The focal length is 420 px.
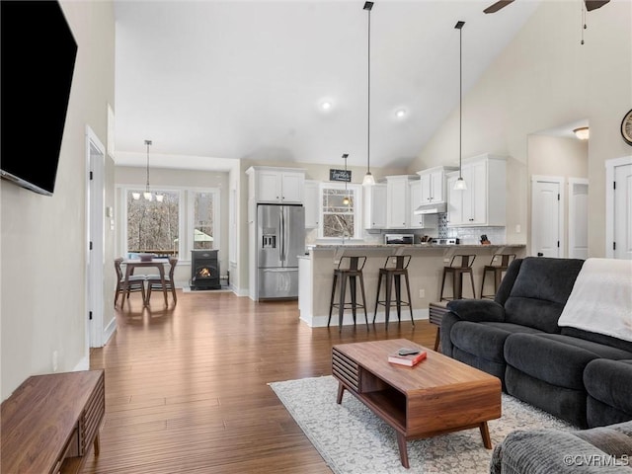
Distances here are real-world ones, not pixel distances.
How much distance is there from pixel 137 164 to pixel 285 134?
371 cm

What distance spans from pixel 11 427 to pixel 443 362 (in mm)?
2181

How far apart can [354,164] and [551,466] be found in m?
8.06

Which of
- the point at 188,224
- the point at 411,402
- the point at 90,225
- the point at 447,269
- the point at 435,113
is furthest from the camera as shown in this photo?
the point at 188,224

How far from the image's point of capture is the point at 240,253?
8273 millimetres

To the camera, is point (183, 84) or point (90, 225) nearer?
point (90, 225)

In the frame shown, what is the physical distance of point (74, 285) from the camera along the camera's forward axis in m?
3.22

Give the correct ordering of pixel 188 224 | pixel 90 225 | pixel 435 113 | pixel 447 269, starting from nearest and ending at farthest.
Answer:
1. pixel 90 225
2. pixel 447 269
3. pixel 435 113
4. pixel 188 224

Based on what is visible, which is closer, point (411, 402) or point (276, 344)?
point (411, 402)

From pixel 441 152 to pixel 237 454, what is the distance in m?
7.05

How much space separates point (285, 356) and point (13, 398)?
94.7 inches

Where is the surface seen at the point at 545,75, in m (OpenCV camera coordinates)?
(3.31, -2.33, 6.05)

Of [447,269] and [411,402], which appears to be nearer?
[411,402]

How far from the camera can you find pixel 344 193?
348 inches

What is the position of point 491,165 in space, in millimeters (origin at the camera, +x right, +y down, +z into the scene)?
(2757, -1126, 6609)

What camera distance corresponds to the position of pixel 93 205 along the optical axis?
429cm

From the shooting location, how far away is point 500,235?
6.80 meters

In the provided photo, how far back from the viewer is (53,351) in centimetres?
265

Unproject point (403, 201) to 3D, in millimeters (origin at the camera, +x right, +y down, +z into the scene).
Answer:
(1804, -724, 8672)

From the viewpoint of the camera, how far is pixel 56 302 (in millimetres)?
2727

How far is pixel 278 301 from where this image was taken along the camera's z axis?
298 inches

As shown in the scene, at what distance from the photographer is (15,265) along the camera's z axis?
2041 mm

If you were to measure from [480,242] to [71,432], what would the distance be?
21.6 ft
